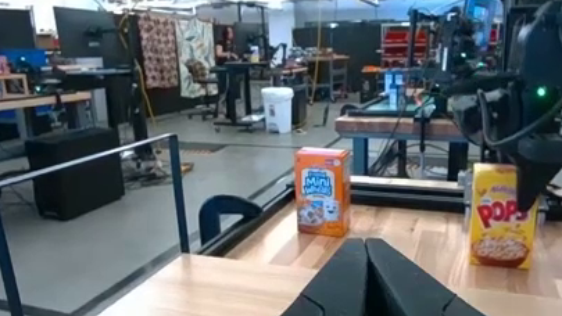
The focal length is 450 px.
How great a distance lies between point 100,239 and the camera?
3001mm

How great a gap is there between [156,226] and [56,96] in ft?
4.222

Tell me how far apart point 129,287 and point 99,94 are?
2246mm

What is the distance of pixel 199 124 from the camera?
547.8 cm

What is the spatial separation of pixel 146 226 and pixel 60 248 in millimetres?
536

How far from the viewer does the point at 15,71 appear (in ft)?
11.549

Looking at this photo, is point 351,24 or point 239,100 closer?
point 351,24

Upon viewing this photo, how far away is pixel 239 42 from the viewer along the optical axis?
196.68 inches

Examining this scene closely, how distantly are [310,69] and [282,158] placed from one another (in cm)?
119.9

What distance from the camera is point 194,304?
403 mm

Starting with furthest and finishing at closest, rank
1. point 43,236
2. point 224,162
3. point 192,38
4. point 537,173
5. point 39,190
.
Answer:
1. point 192,38
2. point 224,162
3. point 39,190
4. point 43,236
5. point 537,173

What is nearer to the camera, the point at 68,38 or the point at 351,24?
the point at 68,38

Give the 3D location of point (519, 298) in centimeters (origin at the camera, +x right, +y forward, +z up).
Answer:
(21.2, 37.2, -12.5)

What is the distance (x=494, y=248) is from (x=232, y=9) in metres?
4.798

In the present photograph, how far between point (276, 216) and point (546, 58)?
459 millimetres

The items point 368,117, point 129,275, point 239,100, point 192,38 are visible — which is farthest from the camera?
point 239,100

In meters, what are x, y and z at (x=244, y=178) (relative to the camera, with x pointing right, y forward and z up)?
(-0.283, 3.721, -0.168)

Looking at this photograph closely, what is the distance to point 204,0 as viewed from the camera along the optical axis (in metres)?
4.927

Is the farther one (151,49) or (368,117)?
(151,49)

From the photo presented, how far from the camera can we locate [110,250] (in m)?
2.845

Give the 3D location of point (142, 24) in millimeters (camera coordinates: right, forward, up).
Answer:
(-1261, 4360, 1228)

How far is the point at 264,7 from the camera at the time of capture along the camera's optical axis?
4.855m

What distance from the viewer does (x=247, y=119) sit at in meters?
5.178
